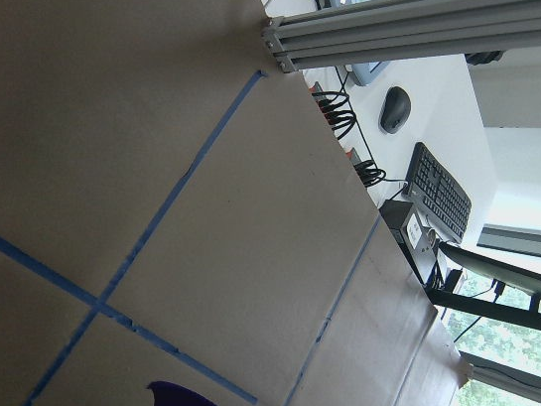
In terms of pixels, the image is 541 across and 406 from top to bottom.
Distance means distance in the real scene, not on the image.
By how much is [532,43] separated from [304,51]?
246 mm

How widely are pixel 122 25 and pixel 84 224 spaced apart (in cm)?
19.7

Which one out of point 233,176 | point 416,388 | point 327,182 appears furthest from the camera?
point 416,388

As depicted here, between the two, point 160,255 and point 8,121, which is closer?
point 8,121

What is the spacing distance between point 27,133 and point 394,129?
82.9cm

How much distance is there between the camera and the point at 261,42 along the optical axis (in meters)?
0.586

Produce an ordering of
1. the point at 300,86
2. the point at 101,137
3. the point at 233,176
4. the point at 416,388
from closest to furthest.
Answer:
the point at 101,137, the point at 233,176, the point at 300,86, the point at 416,388

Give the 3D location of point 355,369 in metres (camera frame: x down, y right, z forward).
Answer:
(0.319, 0.163, 0.880)

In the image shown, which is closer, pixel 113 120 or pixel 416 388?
pixel 113 120

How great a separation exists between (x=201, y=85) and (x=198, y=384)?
14.44 inches

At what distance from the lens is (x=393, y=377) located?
1.012m

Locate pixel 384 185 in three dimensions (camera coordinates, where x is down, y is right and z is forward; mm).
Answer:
(-41, 263, 1074)

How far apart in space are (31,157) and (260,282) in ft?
1.142

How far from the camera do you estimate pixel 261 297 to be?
648 mm

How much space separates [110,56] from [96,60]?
0.015 meters

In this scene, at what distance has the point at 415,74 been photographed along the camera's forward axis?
1.124 m

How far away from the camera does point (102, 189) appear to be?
1.481 ft

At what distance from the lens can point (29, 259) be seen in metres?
0.406

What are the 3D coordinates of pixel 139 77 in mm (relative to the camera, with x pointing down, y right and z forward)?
(-127, -133, 467)

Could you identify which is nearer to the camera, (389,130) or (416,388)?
(389,130)

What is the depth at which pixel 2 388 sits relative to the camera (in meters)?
0.401

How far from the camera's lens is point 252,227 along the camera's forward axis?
619 mm

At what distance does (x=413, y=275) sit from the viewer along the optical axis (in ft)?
3.353
